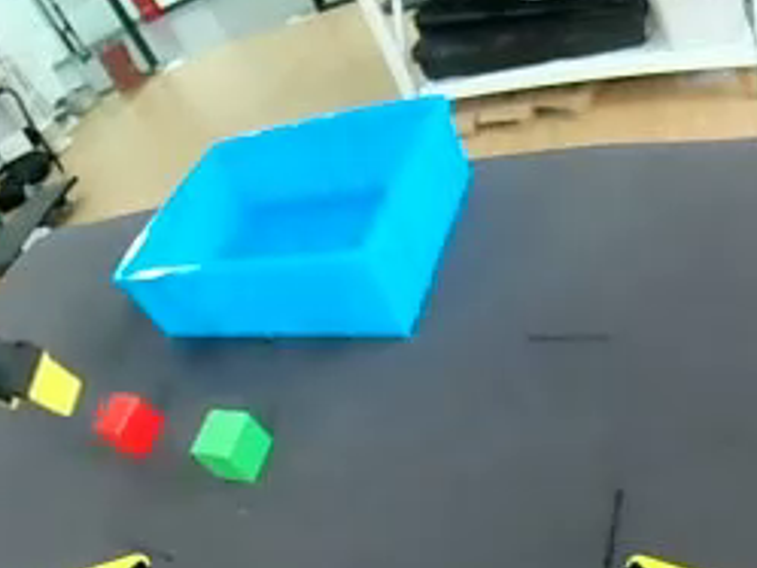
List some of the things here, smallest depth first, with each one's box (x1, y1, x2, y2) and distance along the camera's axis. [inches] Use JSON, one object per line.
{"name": "green cube", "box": [192, 410, 271, 483], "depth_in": 13.8}
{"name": "red cube", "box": [94, 395, 164, 456], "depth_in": 15.8}
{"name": "blue plastic bin", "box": [112, 97, 471, 337], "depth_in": 19.7}

